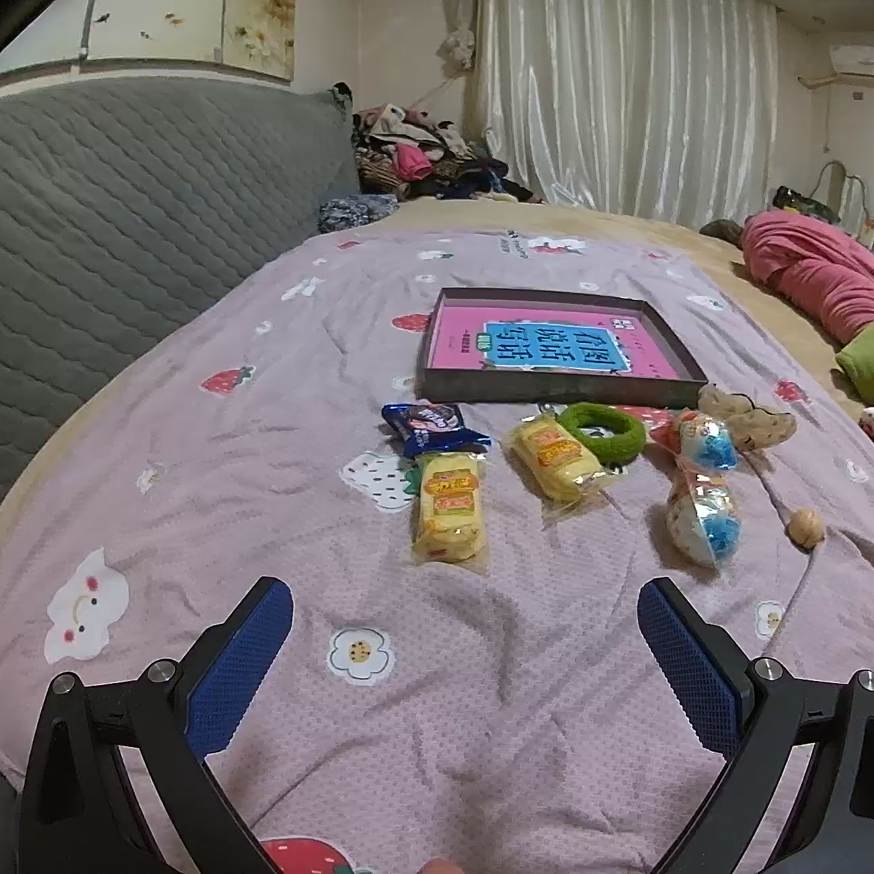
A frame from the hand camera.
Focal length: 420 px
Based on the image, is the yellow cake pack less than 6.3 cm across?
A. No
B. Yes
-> B.
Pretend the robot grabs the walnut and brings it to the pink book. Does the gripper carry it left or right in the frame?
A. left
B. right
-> A.
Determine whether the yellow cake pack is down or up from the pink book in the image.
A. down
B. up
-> A.
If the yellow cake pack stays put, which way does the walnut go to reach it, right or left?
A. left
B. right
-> A.
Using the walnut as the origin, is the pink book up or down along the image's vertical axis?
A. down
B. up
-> B.
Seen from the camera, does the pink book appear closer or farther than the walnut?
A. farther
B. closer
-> A.
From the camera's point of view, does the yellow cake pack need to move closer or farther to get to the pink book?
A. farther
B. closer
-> A.
